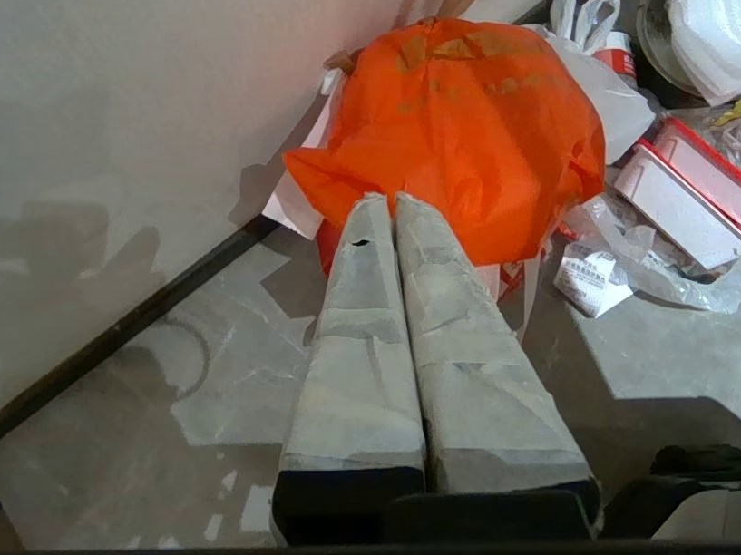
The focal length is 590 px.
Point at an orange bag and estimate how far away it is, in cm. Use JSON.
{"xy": [457, 126], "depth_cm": 41.8}
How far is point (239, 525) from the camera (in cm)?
63.2
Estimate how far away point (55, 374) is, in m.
0.642
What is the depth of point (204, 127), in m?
0.443
